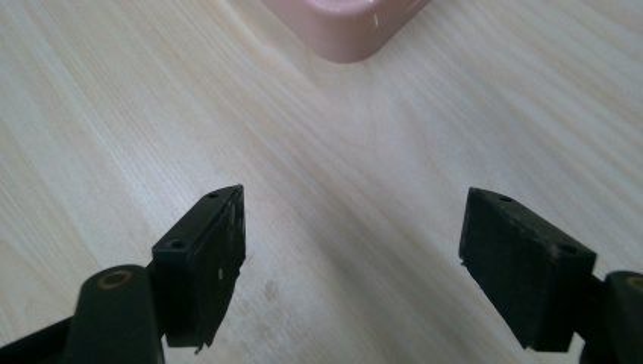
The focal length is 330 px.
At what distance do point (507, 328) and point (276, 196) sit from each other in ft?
0.350

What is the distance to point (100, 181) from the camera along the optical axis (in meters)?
0.156

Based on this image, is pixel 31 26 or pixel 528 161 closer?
pixel 528 161

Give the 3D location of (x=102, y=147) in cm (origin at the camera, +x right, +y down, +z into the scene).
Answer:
(-10.5, -1.6, 15.8)

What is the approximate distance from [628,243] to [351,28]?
0.442 ft

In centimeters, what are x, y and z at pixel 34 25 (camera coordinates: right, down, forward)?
(-15.0, -8.2, 17.1)

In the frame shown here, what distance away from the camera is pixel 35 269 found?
15.4 centimetres

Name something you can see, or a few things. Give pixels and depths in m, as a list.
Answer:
- dish (345, 26): 0.123 m

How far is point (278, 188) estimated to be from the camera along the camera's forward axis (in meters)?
0.145

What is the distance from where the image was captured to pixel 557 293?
6.3cm

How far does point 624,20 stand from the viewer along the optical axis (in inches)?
5.35

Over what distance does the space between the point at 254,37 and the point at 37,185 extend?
12.8 cm

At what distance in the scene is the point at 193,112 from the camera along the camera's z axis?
15.4cm

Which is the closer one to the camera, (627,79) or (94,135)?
(627,79)

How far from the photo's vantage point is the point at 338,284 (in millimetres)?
137

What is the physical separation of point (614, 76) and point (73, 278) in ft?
0.823

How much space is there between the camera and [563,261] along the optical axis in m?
0.061
